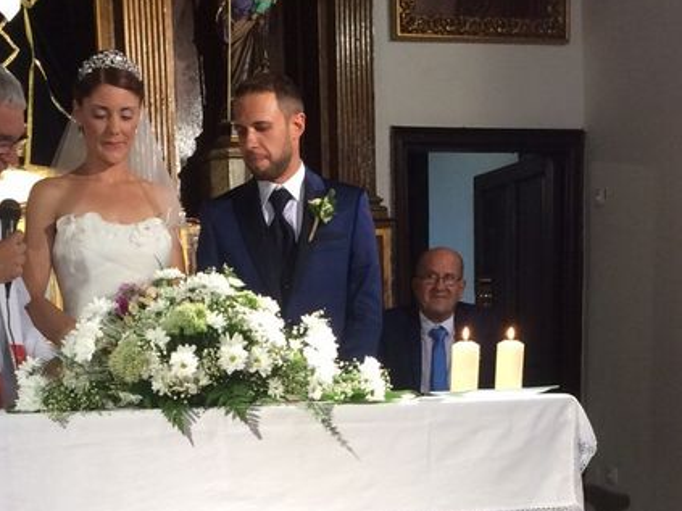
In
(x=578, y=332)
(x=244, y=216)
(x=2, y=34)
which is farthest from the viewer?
(x=578, y=332)

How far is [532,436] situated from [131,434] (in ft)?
3.40

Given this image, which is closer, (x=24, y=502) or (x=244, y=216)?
(x=24, y=502)

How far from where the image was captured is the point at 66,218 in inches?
120

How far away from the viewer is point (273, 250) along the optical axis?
296 centimetres

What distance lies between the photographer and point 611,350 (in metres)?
6.40

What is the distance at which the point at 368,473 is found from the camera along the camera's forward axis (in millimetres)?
2375

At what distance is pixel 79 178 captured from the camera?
3110mm

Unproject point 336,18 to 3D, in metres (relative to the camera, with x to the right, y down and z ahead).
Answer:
(-0.03, -1.49, 6.09)

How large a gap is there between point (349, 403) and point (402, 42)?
4.37 metres

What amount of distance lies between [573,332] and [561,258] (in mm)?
505

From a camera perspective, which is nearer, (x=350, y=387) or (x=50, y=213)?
(x=350, y=387)

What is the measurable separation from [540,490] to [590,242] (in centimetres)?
430

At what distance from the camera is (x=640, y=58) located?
20.1 feet

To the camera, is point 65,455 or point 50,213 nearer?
point 65,455

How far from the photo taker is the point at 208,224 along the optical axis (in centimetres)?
299

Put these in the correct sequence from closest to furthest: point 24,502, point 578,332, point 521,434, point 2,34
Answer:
1. point 24,502
2. point 521,434
3. point 2,34
4. point 578,332

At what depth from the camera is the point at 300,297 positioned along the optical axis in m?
2.91

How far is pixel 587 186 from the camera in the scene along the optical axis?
21.8 ft

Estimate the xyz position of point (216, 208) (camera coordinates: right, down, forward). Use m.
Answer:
(-0.39, -0.15, 3.00)

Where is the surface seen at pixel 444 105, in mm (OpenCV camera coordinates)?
(679, -991, 6434)

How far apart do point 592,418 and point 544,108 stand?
211 cm

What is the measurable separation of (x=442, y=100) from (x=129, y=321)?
4443mm
